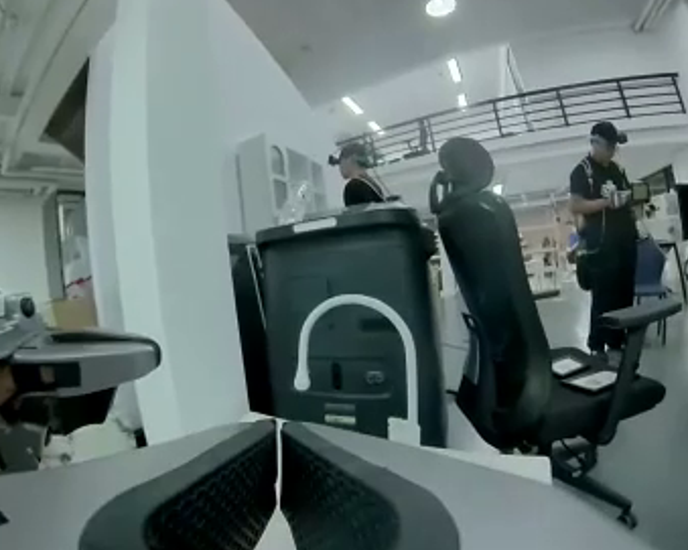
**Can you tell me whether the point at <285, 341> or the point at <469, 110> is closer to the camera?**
The point at <285, 341>

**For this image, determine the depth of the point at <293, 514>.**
0.09 m

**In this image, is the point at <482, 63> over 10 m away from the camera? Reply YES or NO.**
NO

